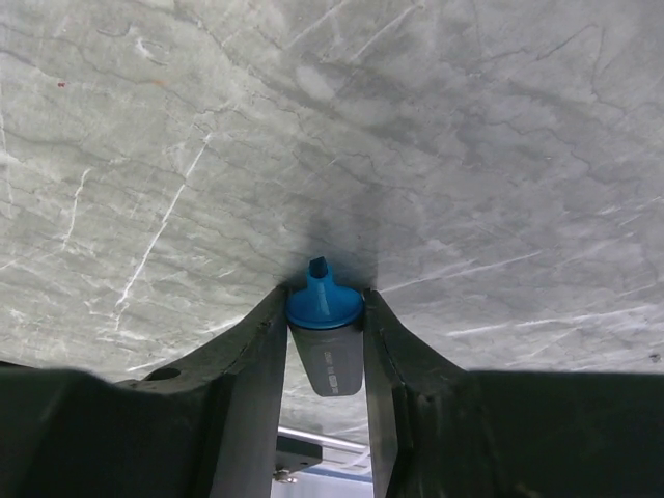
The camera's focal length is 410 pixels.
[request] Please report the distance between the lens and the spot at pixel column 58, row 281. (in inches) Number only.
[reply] 5.5
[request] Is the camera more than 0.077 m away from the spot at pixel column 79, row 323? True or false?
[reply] true
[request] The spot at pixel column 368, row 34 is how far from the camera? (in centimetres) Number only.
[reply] 8.3
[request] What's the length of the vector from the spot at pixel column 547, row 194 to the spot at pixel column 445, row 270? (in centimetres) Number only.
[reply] 4.1
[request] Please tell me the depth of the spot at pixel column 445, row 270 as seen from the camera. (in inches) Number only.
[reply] 5.6
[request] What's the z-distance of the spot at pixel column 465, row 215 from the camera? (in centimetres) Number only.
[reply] 12.2
